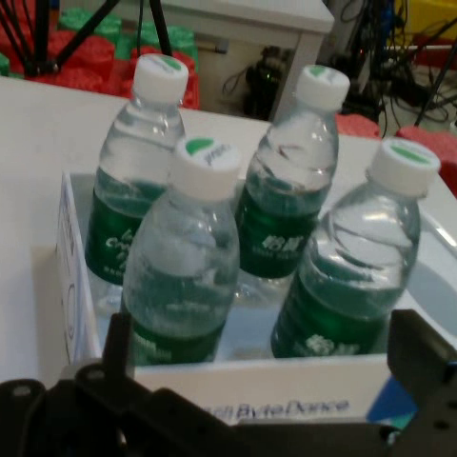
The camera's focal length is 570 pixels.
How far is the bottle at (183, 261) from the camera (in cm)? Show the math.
Real size ≈ 12.1 cm
Edge pixels: (167, 363), (203, 138)
Size in pixels = sqrt((203 - 167)^2 + (363 - 138)^2) = 228 px
Distance from the camera = focal length * real size / size in pixels = 570 * 12.1 / 228 = 30.2 cm
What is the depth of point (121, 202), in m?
0.38
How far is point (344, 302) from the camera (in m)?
0.33
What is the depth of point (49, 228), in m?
0.52
